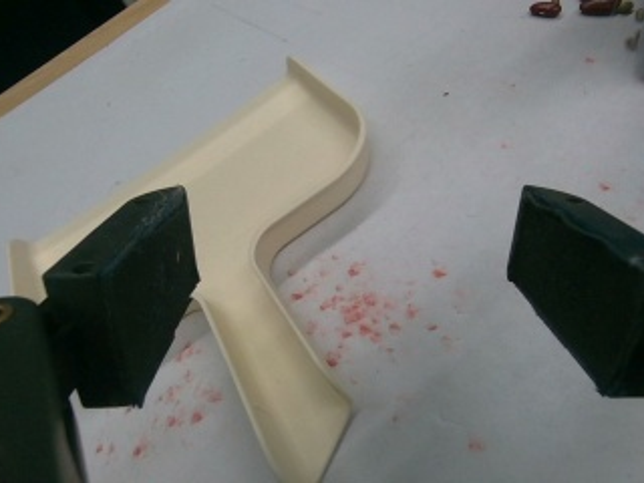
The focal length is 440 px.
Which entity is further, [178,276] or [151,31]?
[151,31]

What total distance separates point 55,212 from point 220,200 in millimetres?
111

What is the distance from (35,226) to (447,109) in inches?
9.23

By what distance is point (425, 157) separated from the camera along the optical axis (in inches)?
7.55

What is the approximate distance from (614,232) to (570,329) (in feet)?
0.068

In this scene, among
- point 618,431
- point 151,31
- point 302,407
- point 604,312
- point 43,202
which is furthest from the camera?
point 151,31

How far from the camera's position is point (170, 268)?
3.66 inches

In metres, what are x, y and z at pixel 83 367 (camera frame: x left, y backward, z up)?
(0.041, -0.075, -0.021)

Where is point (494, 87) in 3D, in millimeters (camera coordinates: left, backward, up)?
(-81, -202, 72)

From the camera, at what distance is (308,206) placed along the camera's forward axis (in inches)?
7.00

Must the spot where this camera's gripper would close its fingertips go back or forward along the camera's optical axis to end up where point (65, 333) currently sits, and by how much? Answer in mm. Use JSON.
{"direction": "back", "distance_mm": 37}

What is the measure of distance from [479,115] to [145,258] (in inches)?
6.50

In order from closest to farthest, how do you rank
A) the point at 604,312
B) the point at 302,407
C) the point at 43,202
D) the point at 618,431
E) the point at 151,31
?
1. the point at 604,312
2. the point at 618,431
3. the point at 302,407
4. the point at 43,202
5. the point at 151,31

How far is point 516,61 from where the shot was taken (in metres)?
0.207

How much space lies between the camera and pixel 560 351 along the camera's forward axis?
13.4 cm

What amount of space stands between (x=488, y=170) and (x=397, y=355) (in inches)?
3.38

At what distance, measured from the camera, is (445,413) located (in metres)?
0.135

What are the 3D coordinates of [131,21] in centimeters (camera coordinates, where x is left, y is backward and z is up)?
(17.4, -40.0, 20.2)

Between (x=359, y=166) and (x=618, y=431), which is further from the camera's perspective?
(x=359, y=166)

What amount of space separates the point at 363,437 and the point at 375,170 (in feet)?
0.367

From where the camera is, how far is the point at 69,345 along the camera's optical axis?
0.072 meters

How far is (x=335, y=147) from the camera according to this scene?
0.209m

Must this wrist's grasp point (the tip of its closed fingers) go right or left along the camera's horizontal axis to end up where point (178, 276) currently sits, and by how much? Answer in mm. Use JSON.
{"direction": "left", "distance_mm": 38}

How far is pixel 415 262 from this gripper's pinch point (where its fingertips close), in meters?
0.066

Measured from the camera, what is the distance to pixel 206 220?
0.211 metres

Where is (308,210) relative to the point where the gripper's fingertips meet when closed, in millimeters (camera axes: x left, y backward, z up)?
(12, -72, 8)

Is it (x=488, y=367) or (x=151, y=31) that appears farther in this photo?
(x=151, y=31)
